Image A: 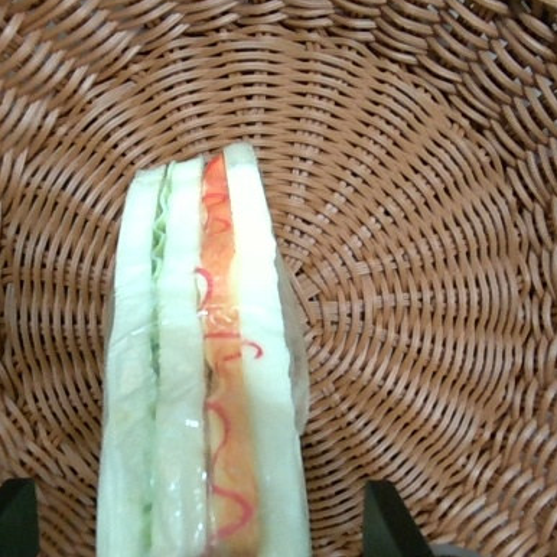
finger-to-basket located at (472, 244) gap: 5.5 in
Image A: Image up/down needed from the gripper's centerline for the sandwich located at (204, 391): up
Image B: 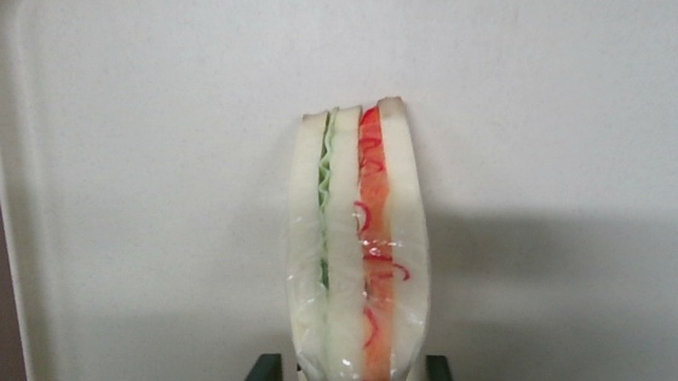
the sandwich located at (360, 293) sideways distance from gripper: right 0.1 in
